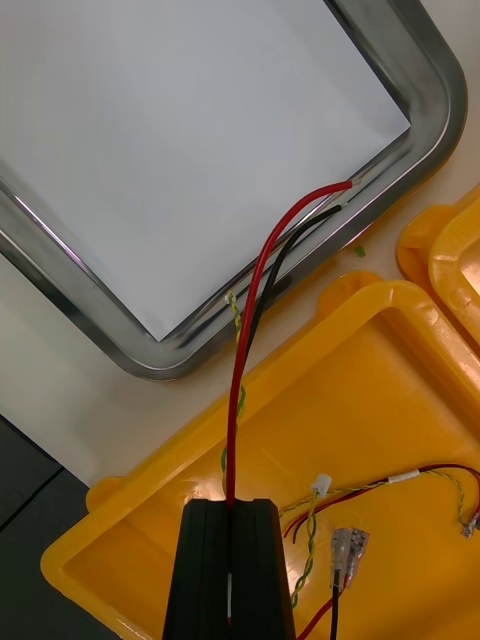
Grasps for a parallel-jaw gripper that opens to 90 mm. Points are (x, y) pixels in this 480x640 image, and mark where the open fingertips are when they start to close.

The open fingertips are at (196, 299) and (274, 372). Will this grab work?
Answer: Yes

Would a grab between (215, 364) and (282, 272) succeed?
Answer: Yes

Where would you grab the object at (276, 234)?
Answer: [[271, 175], [327, 236]]

